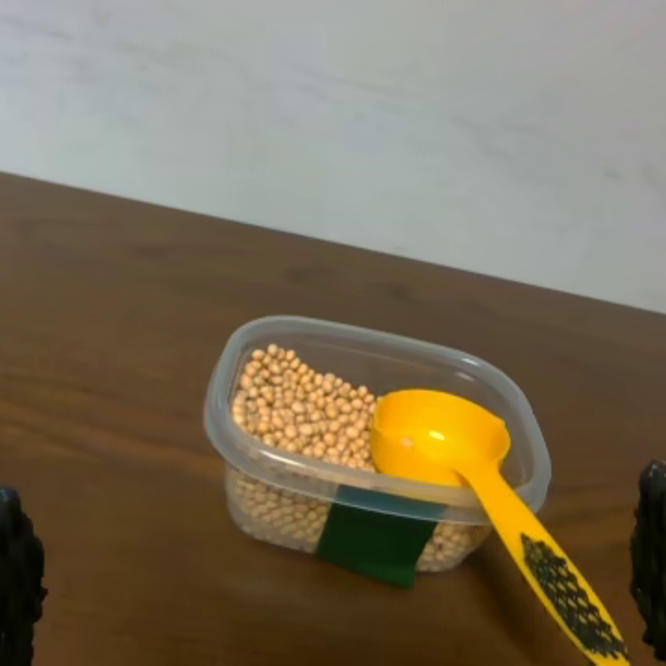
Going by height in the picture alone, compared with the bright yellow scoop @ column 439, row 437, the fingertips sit lower.
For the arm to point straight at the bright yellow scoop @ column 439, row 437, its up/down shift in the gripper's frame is 9.4 cm down.
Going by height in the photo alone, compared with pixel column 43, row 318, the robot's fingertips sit lower.
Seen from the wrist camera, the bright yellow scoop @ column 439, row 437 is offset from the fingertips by 5.6 cm right.
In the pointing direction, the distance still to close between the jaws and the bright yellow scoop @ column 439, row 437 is 16.7 cm.
